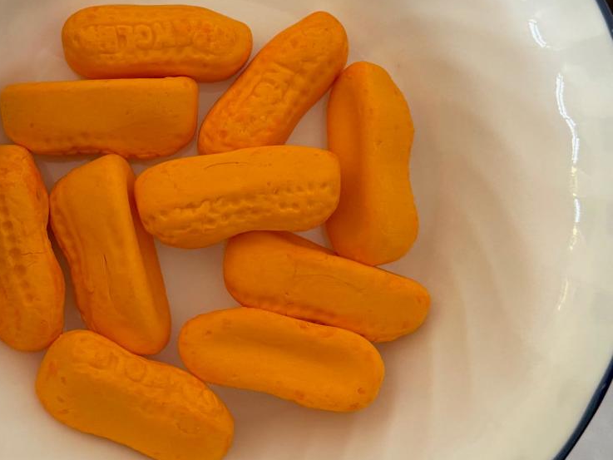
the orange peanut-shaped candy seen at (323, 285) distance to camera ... 28.7 centimetres
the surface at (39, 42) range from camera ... 29.7 centimetres
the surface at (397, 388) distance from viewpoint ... 28.9 centimetres
